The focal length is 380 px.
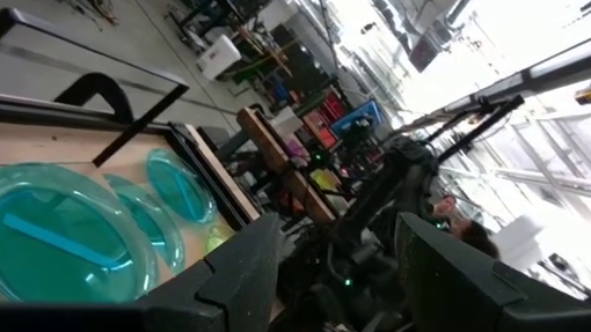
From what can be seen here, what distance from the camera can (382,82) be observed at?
4.716 m

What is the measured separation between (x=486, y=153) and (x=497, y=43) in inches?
59.21

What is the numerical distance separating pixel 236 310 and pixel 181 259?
1.506 ft

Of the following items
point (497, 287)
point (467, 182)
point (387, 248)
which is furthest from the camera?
point (467, 182)

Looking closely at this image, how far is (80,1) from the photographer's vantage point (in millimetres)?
3333

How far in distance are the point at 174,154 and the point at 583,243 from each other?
4149 millimetres

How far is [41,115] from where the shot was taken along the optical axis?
1.469ft

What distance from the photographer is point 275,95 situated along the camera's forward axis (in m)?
4.900

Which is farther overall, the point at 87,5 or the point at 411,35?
the point at 411,35

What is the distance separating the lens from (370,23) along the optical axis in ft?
15.251

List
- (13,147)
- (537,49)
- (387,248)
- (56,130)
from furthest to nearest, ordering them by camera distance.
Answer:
(537,49) → (387,248) → (56,130) → (13,147)

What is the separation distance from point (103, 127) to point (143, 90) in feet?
9.609

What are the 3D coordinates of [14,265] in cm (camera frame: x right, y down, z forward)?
(-19.0, 6.8, 25.9)

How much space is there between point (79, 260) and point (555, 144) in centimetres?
407.6

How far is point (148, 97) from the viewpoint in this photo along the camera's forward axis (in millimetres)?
3266

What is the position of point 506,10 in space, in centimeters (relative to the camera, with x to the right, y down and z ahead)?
(168.1, -123.4, 289.9)

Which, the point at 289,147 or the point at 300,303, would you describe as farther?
the point at 289,147

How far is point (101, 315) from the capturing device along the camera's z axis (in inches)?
1.38

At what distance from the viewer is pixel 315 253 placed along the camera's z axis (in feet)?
1.870

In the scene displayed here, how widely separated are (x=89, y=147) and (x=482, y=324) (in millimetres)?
547

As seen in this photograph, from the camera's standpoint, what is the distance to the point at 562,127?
3.301 metres

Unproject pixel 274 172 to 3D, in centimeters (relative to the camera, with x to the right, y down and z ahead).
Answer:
(-9.8, 3.2, 174.6)

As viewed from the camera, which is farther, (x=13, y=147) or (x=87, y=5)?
(x=87, y=5)
